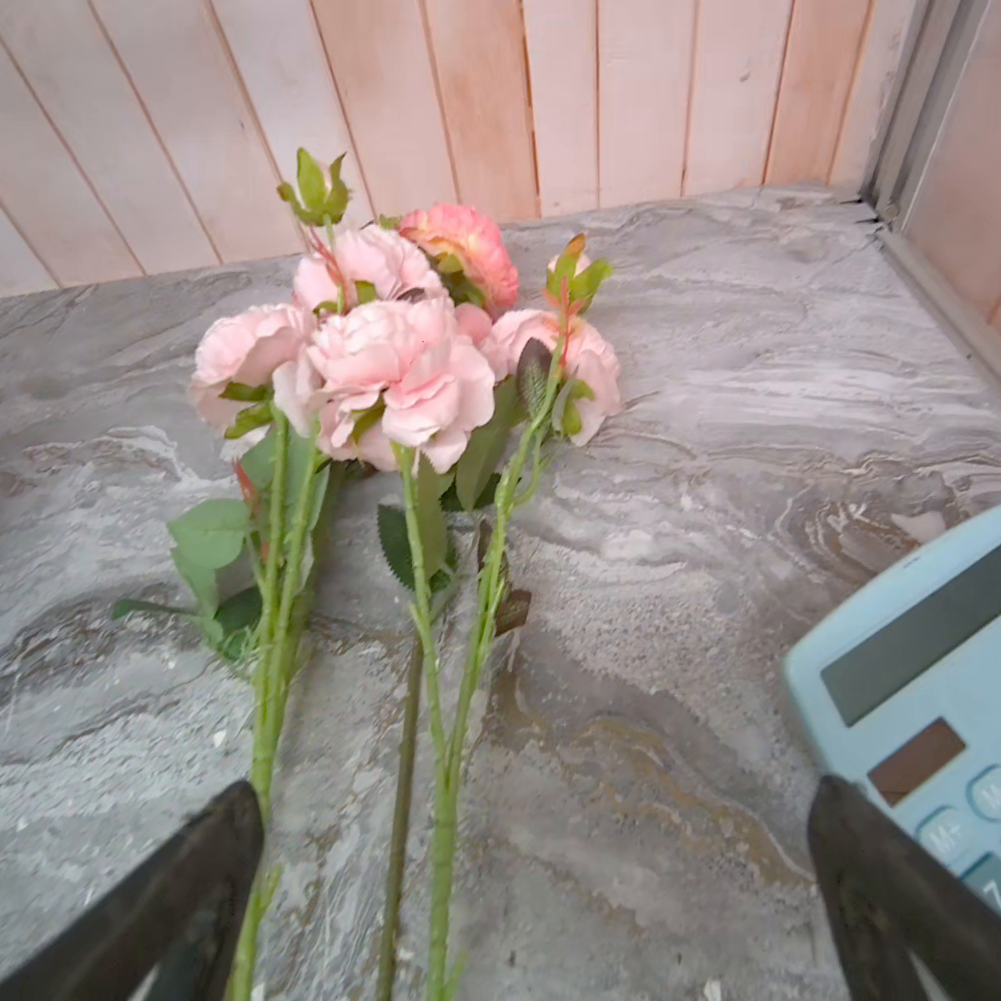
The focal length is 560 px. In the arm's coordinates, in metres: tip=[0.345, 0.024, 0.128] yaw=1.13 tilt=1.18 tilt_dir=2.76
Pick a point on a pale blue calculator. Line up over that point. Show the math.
Pale blue calculator: at (986, 700)
Going straight down, the gripper lands at: (591, 909)
Gap right in the image ≈ 0.134 m
Gap up in the image ≈ 0.050 m
Image right, in the arm's axes = (cos(yaw), sin(yaw)) = (cos(1.13), sin(1.13)) = (0.427, 0.904)
Image up, in the arm's axes = (-sin(yaw), cos(yaw)) = (-0.904, 0.427)
Move = gap right × image right + gap up × image up = 0.134 × (0.427, 0.904) + 0.050 × (-0.904, 0.427) = (0.012, 0.142) m
Goal = tip + move = (0.345, 0.024) + (0.012, 0.142) = (0.357, 0.166) m
Distance to move = √(0.012² + 0.142²) = 0.143 m
Lined up already (within 0.02 m)? 0.143 ≥ 0.02, so no
